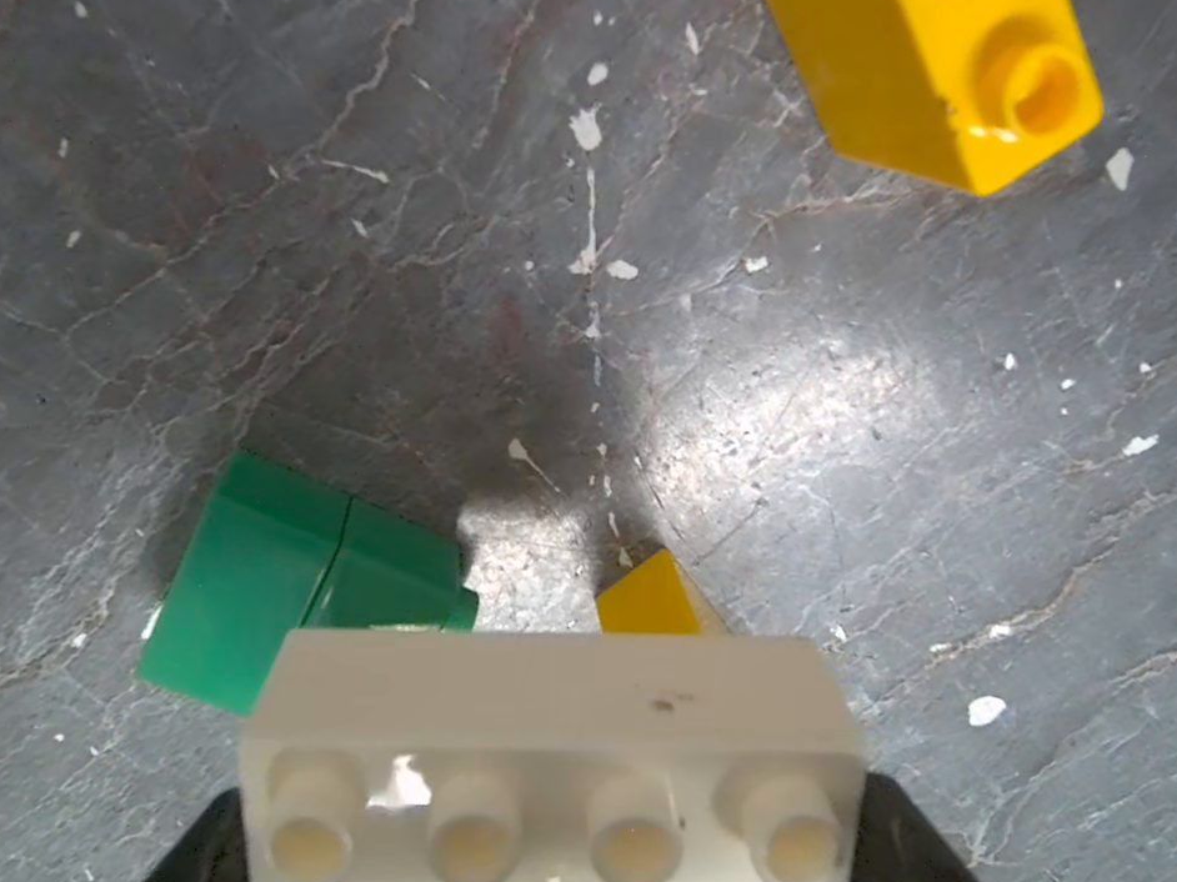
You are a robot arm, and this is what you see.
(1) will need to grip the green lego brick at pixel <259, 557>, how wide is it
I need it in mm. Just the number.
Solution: 19
